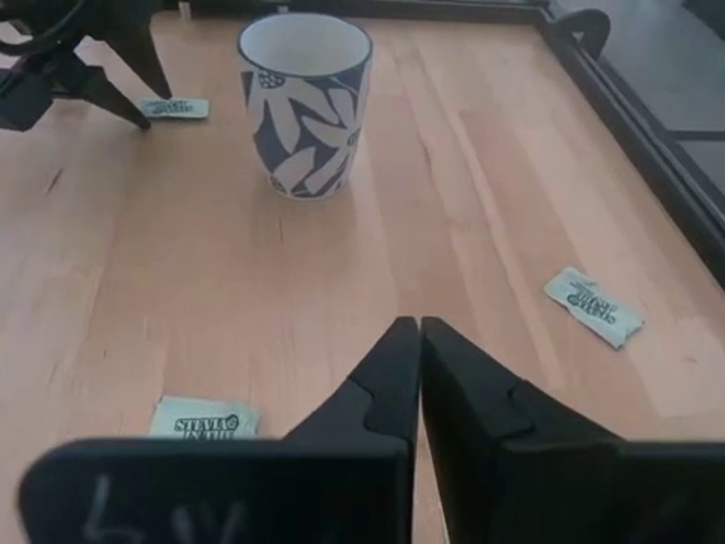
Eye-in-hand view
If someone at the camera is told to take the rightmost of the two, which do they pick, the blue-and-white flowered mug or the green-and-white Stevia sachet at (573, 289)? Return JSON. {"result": "the green-and-white Stevia sachet"}
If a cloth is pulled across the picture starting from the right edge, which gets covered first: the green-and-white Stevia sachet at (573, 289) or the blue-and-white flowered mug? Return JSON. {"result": "the green-and-white Stevia sachet"}
